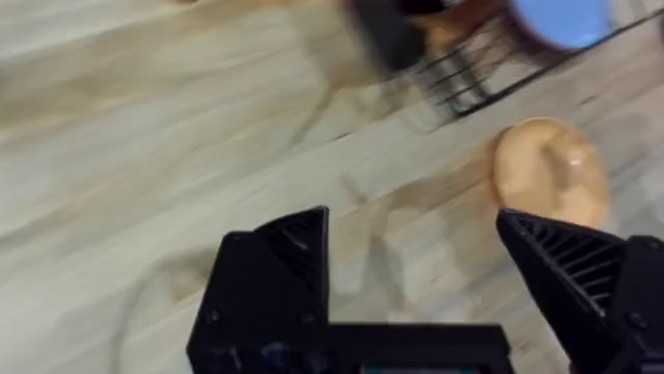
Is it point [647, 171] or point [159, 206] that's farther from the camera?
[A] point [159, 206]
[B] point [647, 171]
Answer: B
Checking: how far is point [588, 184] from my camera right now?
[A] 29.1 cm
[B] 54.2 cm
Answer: B
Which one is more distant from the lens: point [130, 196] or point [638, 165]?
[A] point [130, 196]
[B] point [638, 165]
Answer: B
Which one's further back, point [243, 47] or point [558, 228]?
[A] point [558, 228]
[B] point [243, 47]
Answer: B
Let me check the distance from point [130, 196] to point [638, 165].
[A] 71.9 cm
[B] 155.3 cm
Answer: A
